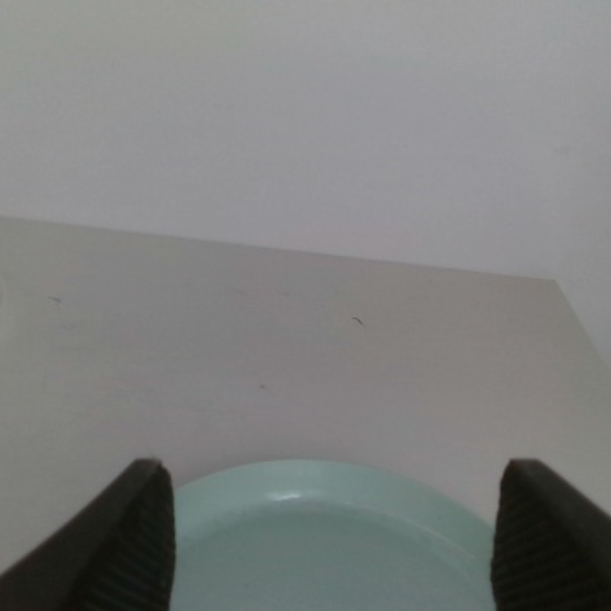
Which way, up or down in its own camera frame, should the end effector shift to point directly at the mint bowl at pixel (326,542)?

down

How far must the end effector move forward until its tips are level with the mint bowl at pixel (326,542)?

18.3 cm

